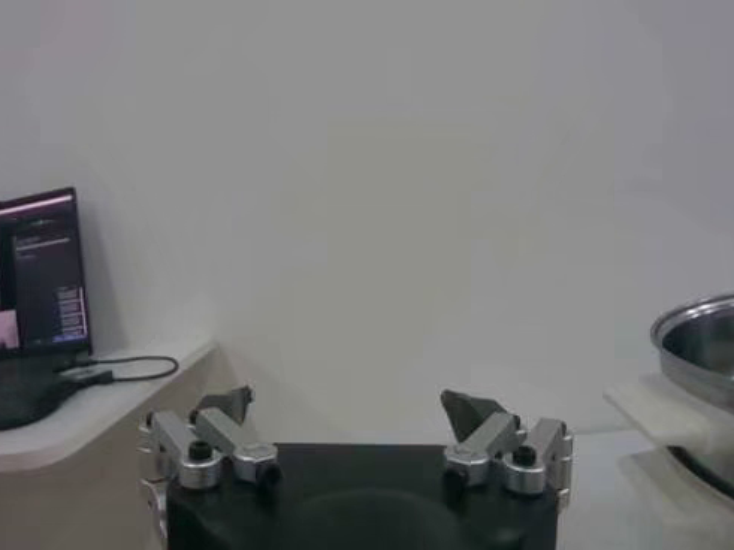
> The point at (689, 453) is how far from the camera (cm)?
about 33.3 cm
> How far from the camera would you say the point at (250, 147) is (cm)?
about 70.2 cm
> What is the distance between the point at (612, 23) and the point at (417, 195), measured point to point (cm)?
about 31.9 cm
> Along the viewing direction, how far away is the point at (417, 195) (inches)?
about 26.9 in
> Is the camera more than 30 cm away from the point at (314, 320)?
yes
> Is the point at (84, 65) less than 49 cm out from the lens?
no
